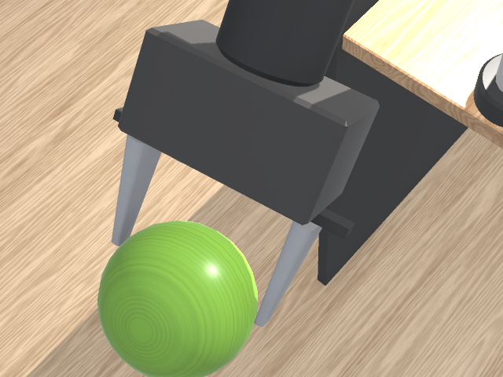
distance camera the spot at pixel column 335, row 208
Around 1.33m
Which is further off, the spot at pixel column 64, row 290 or the spot at pixel column 343, row 181?
The spot at pixel column 64, row 290
which one closer to camera, the spot at pixel column 457, row 301 or the spot at pixel column 429, row 60?
The spot at pixel column 429, row 60
Estimate the true distance between the spot at pixel column 64, row 290 and the spot at pixel column 343, row 181.
Around 1.32m
What's the depth of the spot at pixel column 479, row 144 in this frame?
Around 1.72m
